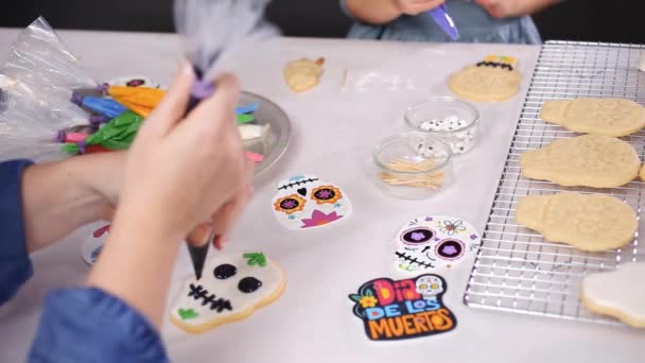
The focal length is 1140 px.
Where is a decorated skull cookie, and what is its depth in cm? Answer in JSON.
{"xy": [227, 291], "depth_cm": 94.8}
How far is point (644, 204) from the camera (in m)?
0.992
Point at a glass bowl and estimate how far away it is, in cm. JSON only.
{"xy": [412, 166], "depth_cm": 108.0}
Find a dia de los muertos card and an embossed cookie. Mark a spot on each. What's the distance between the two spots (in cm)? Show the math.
Dia de los muertos card: pixel (403, 308), depth ≈ 92.2 cm
Embossed cookie: pixel (579, 220), depth ≈ 96.3 cm
Gap across the image ≈ 16.7 cm
Depth gap = 96.3 - 92.2 = 4.1 cm
Distance = √(gap across the image² + depth gap²) = √(16.7² + 4.1²) = 17.2 cm
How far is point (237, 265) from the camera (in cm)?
97.3
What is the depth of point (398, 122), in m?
1.158
